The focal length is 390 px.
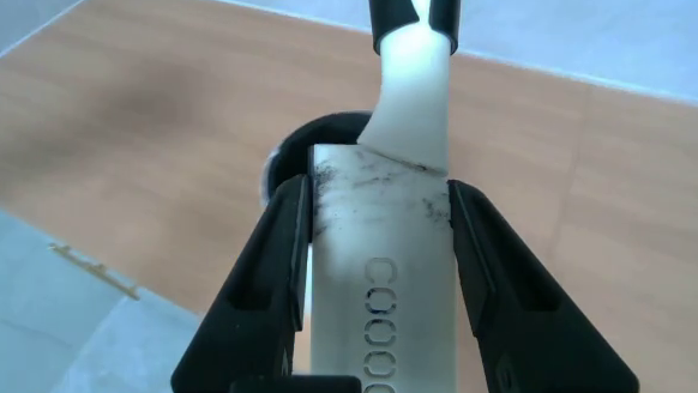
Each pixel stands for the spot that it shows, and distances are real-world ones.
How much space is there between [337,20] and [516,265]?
2.651ft

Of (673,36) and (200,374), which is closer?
(200,374)

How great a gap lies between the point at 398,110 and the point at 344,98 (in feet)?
1.91

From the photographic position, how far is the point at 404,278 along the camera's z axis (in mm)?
114

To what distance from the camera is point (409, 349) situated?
11.1cm

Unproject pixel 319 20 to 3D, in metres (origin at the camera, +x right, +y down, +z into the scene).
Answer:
(-0.062, -0.369, 0.825)

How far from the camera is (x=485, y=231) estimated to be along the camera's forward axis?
0.10 meters

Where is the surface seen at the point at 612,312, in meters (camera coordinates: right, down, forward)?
(0.296, 0.131, 0.435)

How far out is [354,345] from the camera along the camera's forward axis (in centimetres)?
11.1

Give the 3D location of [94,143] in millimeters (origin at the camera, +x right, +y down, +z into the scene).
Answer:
(-446, -93, 683)

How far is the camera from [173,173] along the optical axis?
0.62 m

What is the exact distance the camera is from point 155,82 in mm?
773

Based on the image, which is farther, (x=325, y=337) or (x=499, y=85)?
(x=499, y=85)

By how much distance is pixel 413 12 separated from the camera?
0.431 ft

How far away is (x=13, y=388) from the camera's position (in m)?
1.06

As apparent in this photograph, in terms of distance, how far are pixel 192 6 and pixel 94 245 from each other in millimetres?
652

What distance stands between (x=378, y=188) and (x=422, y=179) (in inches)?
0.57

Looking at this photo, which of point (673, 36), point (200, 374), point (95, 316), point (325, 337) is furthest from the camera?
point (95, 316)

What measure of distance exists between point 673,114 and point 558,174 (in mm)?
237

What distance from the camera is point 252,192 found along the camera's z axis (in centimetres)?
58.3

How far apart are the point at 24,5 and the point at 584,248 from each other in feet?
3.73

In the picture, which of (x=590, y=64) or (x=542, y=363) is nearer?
(x=542, y=363)

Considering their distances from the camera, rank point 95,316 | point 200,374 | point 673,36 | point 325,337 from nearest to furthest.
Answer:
1. point 200,374
2. point 325,337
3. point 673,36
4. point 95,316
